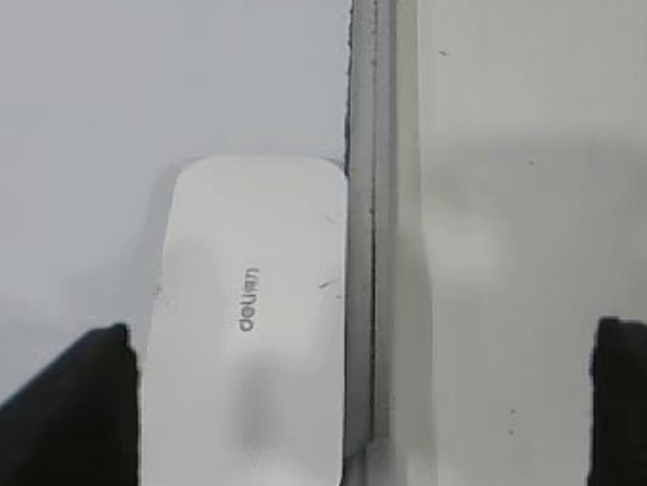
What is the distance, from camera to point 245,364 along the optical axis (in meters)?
0.29

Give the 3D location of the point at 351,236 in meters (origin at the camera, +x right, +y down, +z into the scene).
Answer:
(0.010, -0.003, 0.351)

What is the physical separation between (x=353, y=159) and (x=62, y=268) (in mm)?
117

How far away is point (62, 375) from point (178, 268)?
0.21 meters

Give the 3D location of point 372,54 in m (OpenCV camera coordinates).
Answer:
(0.021, -0.081, 0.400)

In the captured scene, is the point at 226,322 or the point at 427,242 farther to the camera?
the point at 427,242

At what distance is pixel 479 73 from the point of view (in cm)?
40.1

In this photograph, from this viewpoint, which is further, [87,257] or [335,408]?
[87,257]

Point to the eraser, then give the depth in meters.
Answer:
(247, 345), 0.297 meters

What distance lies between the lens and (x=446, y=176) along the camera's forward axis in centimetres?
37.3

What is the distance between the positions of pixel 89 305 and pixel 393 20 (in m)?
0.18

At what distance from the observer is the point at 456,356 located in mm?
333

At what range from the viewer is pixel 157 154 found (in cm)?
37.6

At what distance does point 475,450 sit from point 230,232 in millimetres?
110

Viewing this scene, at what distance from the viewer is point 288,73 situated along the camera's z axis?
0.40 m

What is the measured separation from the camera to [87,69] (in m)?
0.40

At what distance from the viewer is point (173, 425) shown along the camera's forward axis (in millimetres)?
284

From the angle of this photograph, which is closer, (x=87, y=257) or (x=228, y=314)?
(x=228, y=314)
